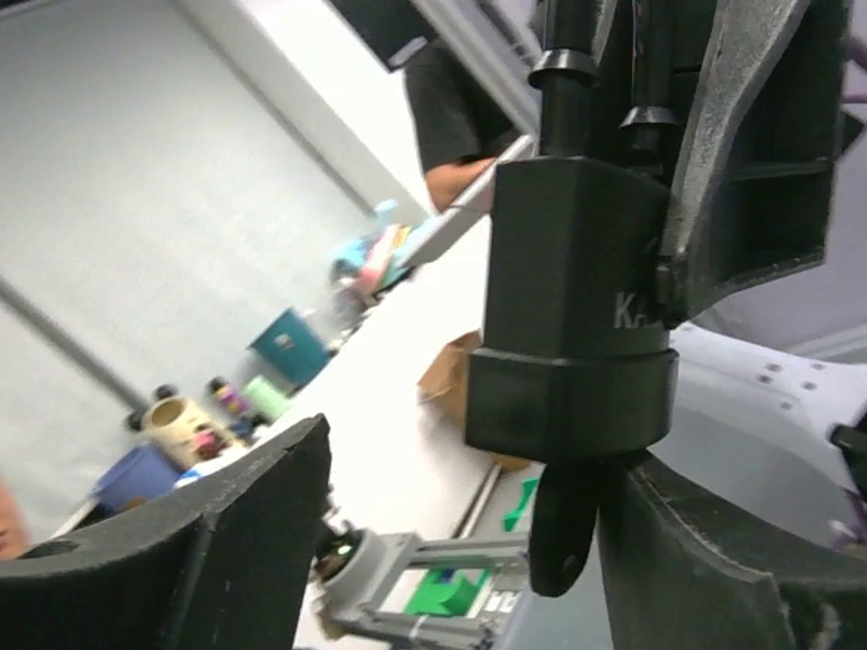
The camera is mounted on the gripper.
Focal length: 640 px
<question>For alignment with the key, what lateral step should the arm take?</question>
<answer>Right by 2.1 cm.</answer>
